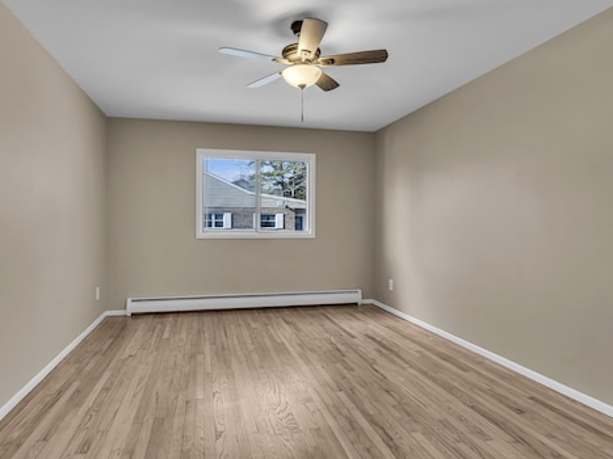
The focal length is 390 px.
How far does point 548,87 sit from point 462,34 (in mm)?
740

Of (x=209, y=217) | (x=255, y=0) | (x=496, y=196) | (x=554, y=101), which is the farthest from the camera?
(x=209, y=217)

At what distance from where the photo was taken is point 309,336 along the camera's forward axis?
3.97 metres

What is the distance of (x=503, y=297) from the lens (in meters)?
3.29

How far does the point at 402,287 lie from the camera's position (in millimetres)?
4877

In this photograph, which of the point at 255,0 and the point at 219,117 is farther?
the point at 219,117

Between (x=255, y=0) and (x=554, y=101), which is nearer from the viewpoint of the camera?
(x=255, y=0)

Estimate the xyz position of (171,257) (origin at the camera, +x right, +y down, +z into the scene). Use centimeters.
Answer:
(-174, 36, 489)

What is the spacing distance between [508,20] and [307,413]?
2801mm

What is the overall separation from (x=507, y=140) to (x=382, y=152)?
87.9 inches

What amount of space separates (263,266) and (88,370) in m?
2.58

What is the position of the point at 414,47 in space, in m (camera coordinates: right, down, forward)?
(0.81, -1.37, 2.94)

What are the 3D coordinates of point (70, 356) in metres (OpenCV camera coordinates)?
(-2.03, 1.09, 3.26)

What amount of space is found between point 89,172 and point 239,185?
1.87 metres

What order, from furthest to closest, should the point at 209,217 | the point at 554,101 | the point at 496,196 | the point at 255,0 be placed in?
the point at 209,217 > the point at 496,196 > the point at 554,101 > the point at 255,0

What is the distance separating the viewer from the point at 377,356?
11.2 ft

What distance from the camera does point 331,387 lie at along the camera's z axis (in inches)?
108

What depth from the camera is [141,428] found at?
214 cm

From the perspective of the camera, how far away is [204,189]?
5067mm

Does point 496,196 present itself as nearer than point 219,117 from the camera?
Yes

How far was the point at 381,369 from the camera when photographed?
122 inches

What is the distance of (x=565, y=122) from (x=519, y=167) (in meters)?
0.47

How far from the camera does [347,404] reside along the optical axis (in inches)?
98.1
